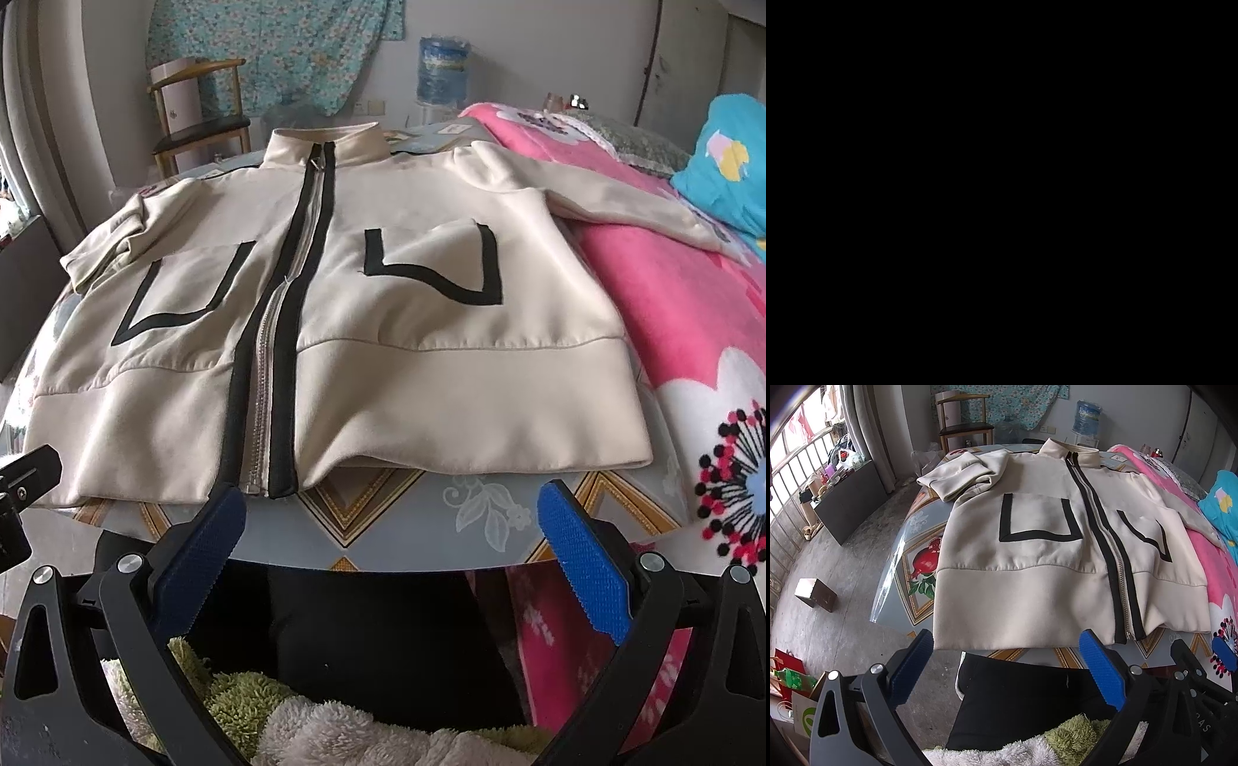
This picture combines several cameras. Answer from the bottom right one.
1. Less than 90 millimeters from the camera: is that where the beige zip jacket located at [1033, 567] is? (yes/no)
No
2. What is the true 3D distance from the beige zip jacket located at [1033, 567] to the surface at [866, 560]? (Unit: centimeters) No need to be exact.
105 centimeters
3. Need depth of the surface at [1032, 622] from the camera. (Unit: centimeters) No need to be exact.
16 centimeters
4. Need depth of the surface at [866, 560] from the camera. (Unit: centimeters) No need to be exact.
82 centimeters
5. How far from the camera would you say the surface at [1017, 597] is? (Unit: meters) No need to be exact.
0.18 meters
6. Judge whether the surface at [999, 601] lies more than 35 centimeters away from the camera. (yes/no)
No
